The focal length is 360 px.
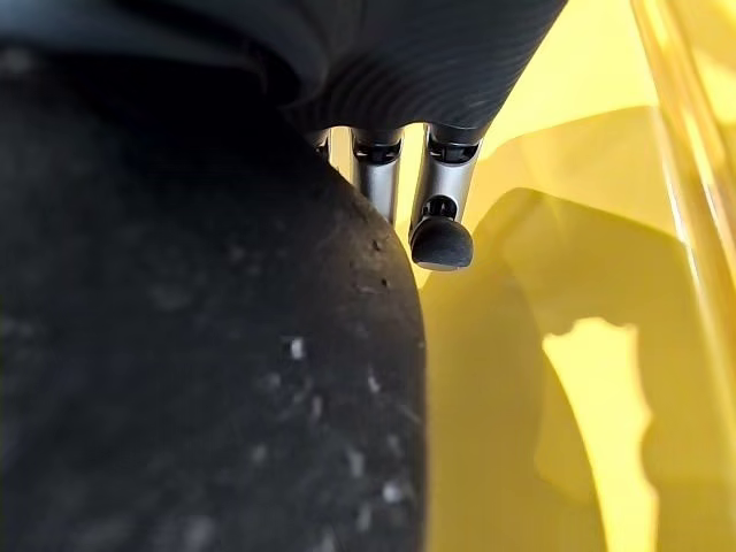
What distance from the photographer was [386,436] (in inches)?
2.01

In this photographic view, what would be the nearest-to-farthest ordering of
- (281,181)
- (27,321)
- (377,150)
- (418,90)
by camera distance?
(27,321) → (281,181) → (418,90) → (377,150)

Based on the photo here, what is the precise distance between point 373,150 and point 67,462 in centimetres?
10.5

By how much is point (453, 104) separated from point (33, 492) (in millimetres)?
91

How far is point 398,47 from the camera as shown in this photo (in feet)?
0.205

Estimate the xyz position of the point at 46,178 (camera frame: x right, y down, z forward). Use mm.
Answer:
(-28, -11, 34)

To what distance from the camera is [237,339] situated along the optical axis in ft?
0.133

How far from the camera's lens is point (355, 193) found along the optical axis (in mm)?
68

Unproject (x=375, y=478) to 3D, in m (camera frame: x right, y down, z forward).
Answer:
(0.003, 0.024, 0.048)

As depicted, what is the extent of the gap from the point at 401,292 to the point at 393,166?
68 millimetres

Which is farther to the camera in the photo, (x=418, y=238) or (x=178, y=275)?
(x=418, y=238)

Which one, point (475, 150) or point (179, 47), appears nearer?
point (179, 47)

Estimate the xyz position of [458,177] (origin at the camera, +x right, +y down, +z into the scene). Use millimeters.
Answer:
(36, -39, 121)

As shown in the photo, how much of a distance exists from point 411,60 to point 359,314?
0.155 ft

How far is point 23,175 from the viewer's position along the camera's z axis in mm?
33

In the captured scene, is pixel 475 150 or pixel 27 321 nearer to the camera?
pixel 27 321

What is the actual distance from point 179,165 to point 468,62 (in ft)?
0.185

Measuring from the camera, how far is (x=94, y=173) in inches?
1.41

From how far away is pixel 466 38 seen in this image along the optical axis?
6.2 centimetres

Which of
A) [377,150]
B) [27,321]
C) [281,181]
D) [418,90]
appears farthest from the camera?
[377,150]

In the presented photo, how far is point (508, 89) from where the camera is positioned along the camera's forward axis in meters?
0.082

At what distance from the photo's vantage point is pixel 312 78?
61 millimetres
